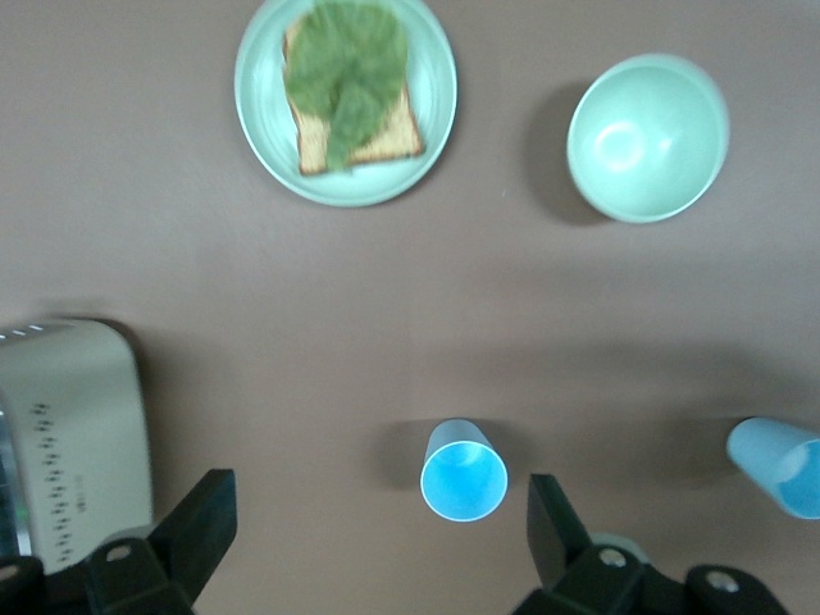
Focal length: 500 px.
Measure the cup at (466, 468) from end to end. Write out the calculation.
True span ≈ 8.6 cm
Edges: (454, 521), (476, 427)
Span in the image = √((476 - 454)² + (521 - 427)²) = 97 px
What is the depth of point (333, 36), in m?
0.430
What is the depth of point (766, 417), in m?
0.519
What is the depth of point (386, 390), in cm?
51.3
